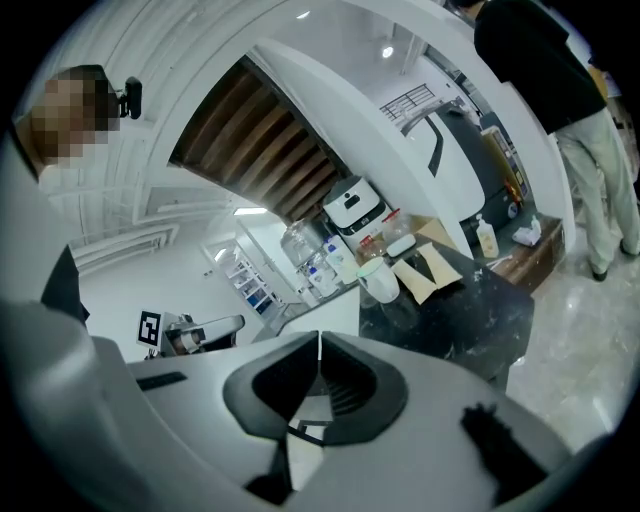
In this image, the depth of pixel (213, 277) is roughly 2.2m.
The z-distance from the camera to pixel (393, 186) is 1.1m.
Taking depth into account, pixel (213, 277) and pixel (245, 205) are 1.7m apart.
Pixel (245, 205) sits 3.1m from the camera.
Pixel (304, 279) lies at roughly 0.7m from the camera.
The depth of pixel (292, 157) is 1.8m.
In camera coordinates, pixel (217, 205) has a depth of 2.3m.
distance from pixel (292, 157) to pixel (217, 205) is roughly 1.6m
